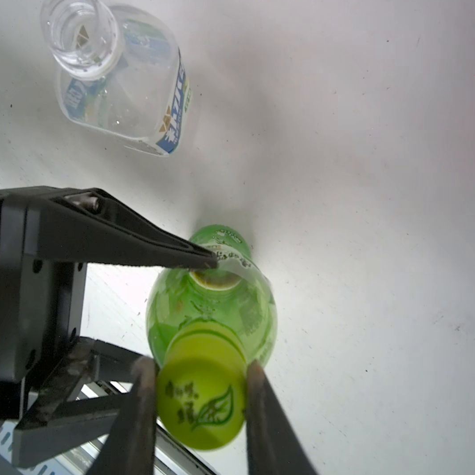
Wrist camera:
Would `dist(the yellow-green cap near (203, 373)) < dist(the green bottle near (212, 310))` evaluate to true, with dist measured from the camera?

yes

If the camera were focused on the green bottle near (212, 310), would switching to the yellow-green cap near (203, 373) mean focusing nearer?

yes

